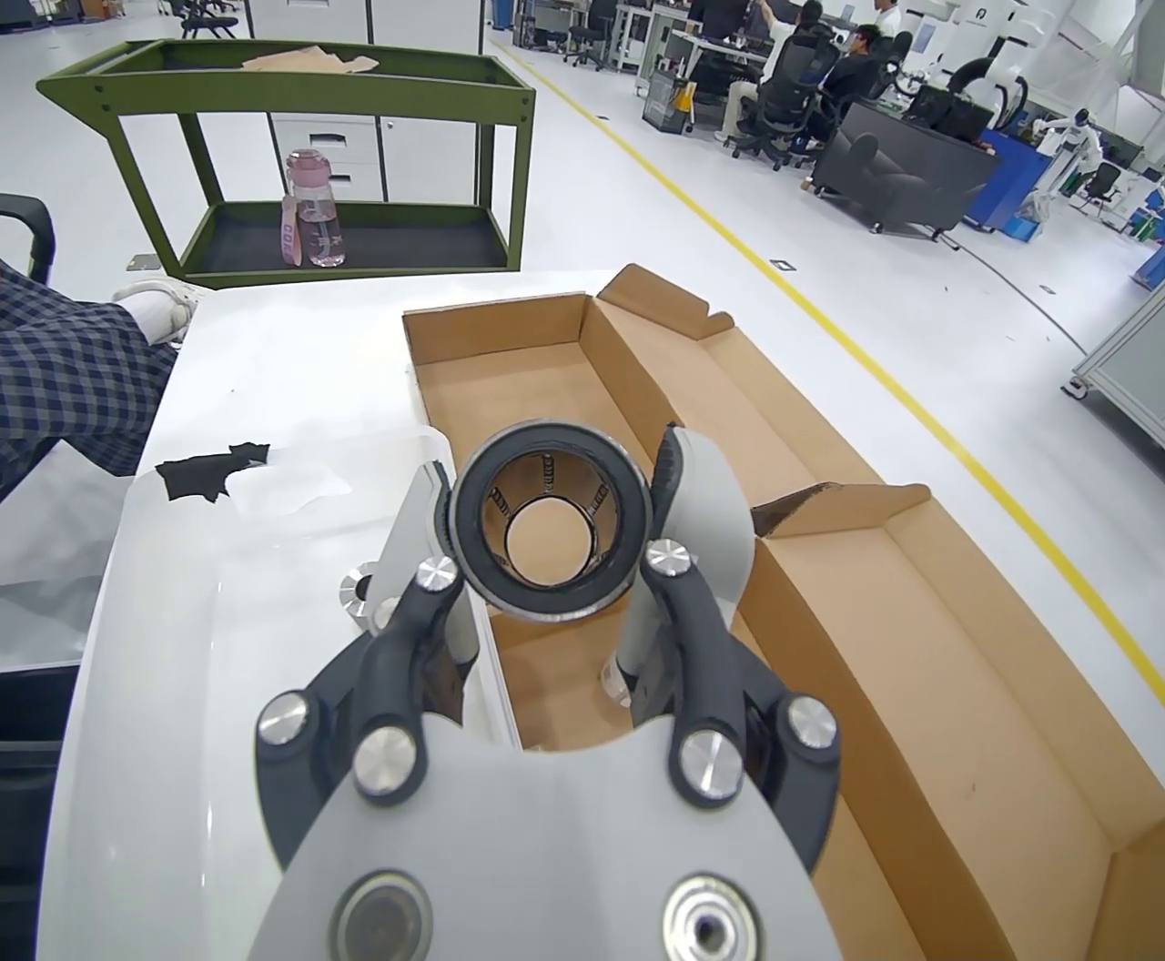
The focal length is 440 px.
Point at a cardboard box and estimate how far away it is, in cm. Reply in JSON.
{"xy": [1001, 819], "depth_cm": 23.9}
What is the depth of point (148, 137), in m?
2.348
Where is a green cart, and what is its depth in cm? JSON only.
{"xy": [187, 78], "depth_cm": 56.2}
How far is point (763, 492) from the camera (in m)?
0.371
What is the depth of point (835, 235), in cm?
279.3
